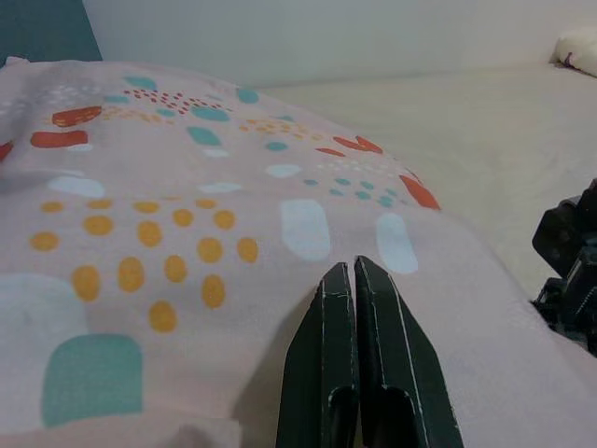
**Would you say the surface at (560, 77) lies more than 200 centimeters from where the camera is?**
no

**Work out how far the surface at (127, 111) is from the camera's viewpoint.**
21.5 centimeters

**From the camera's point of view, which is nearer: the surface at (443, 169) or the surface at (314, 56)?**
the surface at (443, 169)

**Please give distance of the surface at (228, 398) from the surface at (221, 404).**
0.2 centimeters

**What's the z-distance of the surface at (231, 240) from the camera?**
11.8 centimeters

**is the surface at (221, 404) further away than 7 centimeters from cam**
yes

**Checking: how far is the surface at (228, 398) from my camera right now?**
9.2 centimeters

